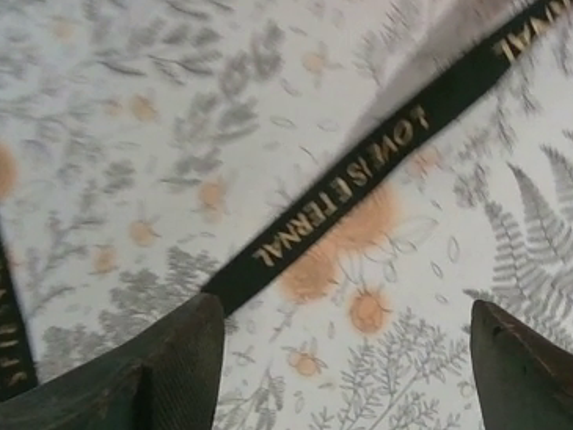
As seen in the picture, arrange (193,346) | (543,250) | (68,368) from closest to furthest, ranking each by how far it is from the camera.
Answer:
(193,346)
(543,250)
(68,368)

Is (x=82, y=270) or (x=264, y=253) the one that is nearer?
(x=264, y=253)

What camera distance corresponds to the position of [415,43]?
0.310 metres

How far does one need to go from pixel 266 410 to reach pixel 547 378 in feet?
0.883

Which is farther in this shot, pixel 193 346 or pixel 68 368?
pixel 68 368

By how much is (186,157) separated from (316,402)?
152mm

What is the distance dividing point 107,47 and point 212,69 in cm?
6.4

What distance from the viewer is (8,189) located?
0.376m

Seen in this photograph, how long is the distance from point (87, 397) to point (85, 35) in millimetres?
311

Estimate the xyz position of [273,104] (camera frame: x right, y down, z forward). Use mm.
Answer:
(-6, -59, 331)

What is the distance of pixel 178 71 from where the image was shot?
34.5 centimetres

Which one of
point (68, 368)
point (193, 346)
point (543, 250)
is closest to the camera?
point (193, 346)

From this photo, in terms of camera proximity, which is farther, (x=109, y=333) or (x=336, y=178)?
(x=109, y=333)

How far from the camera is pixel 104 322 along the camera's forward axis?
0.363 meters

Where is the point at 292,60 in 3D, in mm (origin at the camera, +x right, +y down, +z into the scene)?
(4, -81, 328)

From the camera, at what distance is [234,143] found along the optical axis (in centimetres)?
33.8

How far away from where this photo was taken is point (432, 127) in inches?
12.10

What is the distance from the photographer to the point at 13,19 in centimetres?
37.1

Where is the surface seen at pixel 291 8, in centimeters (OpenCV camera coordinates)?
(0.3, -10.8, 32.7)

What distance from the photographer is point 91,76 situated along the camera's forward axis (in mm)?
359

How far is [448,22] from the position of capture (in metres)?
0.305

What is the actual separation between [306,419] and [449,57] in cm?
20.6

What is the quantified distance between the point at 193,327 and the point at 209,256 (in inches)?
8.67
